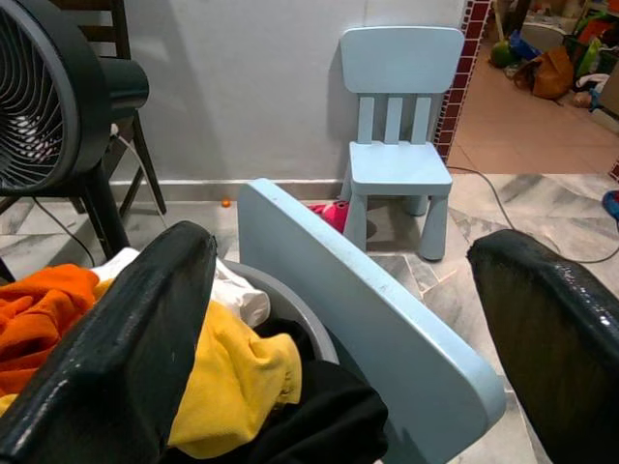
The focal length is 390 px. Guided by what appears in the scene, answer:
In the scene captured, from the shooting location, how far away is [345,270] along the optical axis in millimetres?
379

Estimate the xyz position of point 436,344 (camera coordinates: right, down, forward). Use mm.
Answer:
(103, 94, 313)

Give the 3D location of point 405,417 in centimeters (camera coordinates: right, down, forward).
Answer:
(8.5, 16.4, 33.9)

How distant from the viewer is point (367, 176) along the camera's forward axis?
117.8cm

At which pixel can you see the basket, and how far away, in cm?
(280, 300), 42.6 cm

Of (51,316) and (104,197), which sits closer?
(51,316)

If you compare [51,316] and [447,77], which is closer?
[51,316]

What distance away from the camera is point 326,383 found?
311 millimetres

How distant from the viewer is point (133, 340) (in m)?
0.060

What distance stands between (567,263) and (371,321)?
0.962 feet

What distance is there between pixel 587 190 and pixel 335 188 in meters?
1.080

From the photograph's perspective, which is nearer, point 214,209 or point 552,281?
point 552,281

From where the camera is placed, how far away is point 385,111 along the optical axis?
1.314 m

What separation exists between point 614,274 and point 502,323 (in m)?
1.548

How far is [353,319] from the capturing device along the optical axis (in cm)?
37.9

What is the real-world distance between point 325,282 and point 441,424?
0.164 meters

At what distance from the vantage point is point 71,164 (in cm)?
55.4

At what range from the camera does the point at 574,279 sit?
71mm
